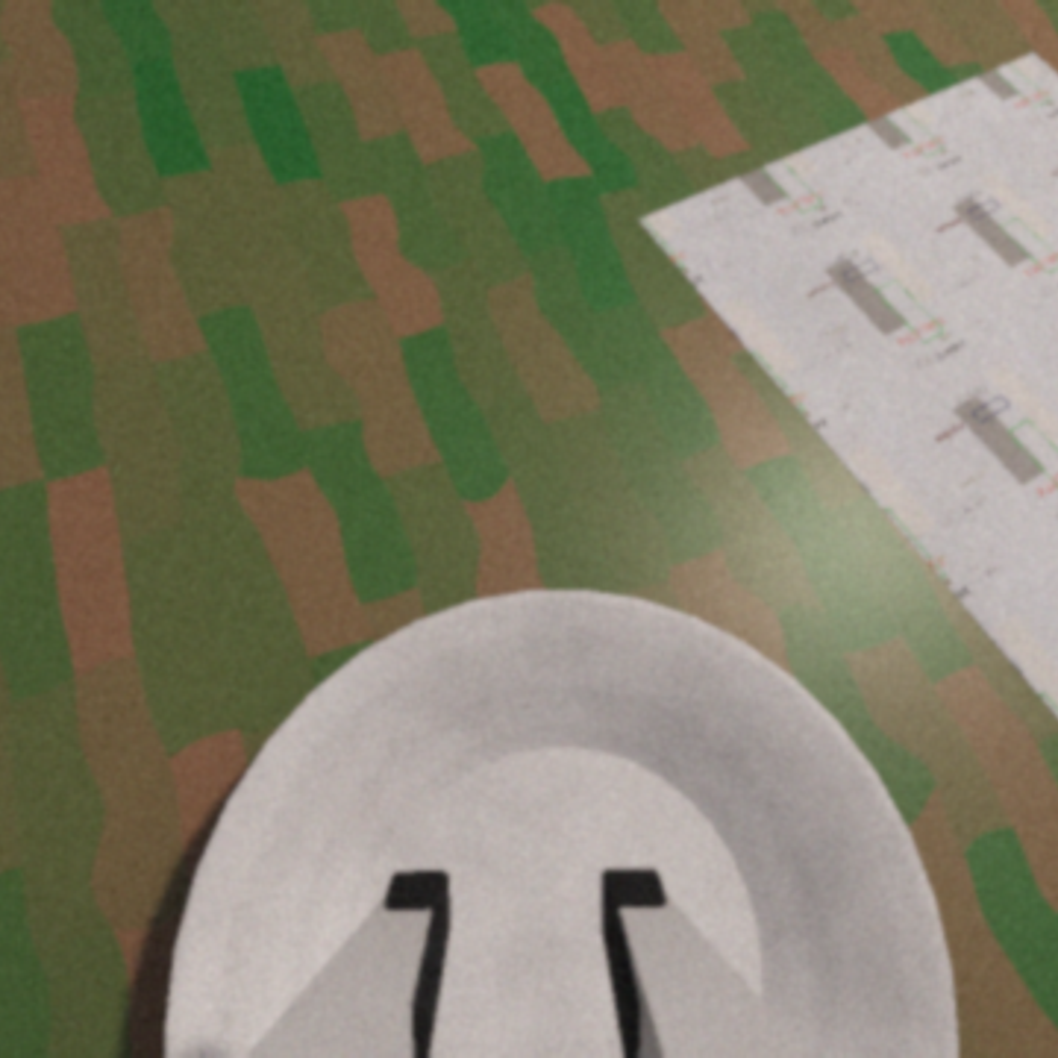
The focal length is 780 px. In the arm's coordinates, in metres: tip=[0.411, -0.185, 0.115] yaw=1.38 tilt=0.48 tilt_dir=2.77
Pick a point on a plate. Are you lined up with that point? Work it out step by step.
Plate: pixel (530, 818)
Where the gripper would land: (496, 889)
Offset right in the picture ≈ 0.008 m
Offset up in the picture ≈ 0.015 m
Picture right, in the arm's axes = (cos(yaw), sin(yaw)) = (cos(1.38), sin(1.38)) = (0.190, 0.982)
Picture up, in the arm's axes = (-sin(yaw), cos(yaw)) = (-0.982, 0.190)
Move = offset right * picture right + offset up * picture up = 0.008 * (0.190, 0.982) + 0.015 * (-0.982, 0.190) = (-0.013, 0.011) m
Goal = tip + move = (0.411, -0.185) + (-0.013, 0.011) = (0.398, -0.174) m
Length of the move = sqrt((-0.013)^2 + 0.011^2) = 0.017 m
Lined up (within 0.02 m)? 0.017 < 0.02, so yes
